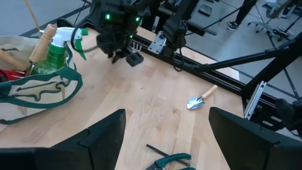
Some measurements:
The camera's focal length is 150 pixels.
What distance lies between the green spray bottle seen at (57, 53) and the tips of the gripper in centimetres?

30.7 centimeters

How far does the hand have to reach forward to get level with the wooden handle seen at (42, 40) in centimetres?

20.1 centimeters

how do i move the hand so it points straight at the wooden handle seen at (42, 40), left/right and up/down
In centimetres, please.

Left by 21.7 centimeters, up by 4.1 centimeters

